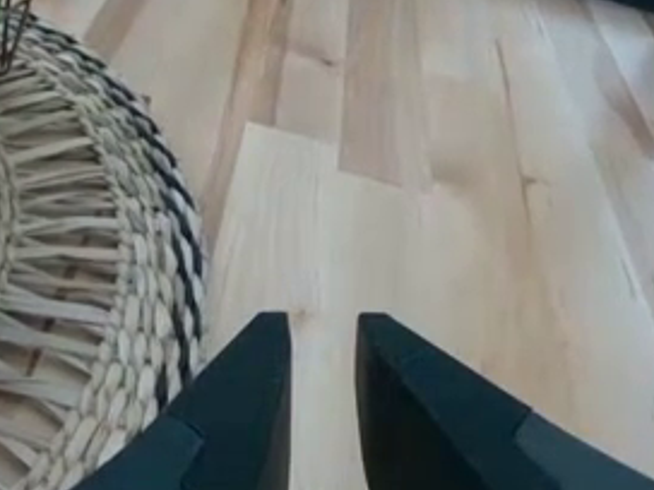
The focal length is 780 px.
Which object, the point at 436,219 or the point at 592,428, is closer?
the point at 592,428

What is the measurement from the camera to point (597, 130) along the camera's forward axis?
0.437 meters

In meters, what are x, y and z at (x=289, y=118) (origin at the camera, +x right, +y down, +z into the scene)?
(-0.018, -0.059, 0.361)

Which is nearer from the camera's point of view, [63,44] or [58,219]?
[58,219]

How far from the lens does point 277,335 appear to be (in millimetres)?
100

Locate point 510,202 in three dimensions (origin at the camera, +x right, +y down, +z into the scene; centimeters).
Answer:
(8.2, -1.9, 36.0)

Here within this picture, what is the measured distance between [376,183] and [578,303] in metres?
0.095

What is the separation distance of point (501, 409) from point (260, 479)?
26mm

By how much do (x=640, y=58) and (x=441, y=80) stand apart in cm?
18.0

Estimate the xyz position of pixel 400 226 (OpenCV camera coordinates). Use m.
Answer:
(0.029, -0.008, 0.323)

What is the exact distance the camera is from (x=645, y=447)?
273mm

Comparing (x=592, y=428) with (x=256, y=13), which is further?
(x=256, y=13)

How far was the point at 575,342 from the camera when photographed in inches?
11.91

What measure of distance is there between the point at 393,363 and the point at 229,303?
0.596ft

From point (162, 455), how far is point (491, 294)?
0.834ft

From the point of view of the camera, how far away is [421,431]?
0.078 m

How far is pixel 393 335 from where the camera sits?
99mm

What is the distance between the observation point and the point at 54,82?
12.14 inches

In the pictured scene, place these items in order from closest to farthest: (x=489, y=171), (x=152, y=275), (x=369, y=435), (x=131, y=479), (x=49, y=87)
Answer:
(x=131, y=479)
(x=369, y=435)
(x=152, y=275)
(x=49, y=87)
(x=489, y=171)

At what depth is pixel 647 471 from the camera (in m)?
0.265

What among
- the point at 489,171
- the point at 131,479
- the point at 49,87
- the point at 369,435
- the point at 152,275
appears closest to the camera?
the point at 131,479

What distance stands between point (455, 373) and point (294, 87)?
0.311 metres

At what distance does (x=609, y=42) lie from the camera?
0.540 meters
